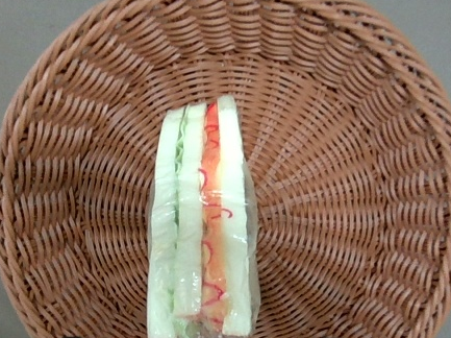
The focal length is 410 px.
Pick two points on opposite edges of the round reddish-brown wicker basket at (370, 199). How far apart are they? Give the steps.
Actual size ≈ 29.0 cm
Edges: (25, 327), (436, 78)
Size in the image = sqrt((436 - 25)^2 + (327 - 78)^2) = 481 px
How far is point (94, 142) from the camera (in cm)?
27.7
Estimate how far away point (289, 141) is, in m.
0.27
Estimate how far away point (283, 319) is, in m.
0.29
